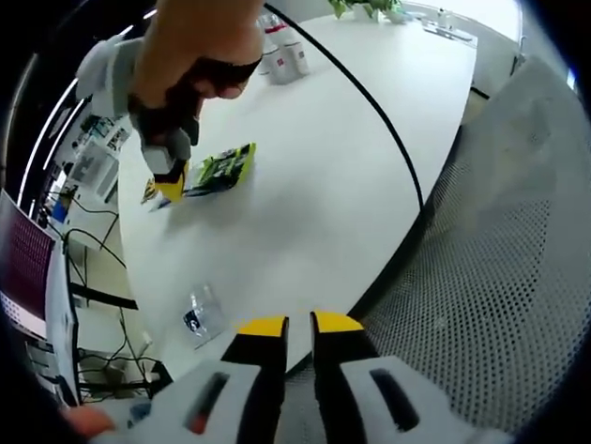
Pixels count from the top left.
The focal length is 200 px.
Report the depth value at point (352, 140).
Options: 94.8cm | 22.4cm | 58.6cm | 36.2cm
22.4cm
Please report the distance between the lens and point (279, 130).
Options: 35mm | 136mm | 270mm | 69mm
270mm
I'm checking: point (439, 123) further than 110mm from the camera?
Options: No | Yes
Yes
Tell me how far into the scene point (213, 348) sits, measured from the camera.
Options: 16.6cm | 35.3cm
16.6cm
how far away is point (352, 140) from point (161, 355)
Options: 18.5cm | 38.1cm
38.1cm
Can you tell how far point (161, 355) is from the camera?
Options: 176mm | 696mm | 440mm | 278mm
176mm
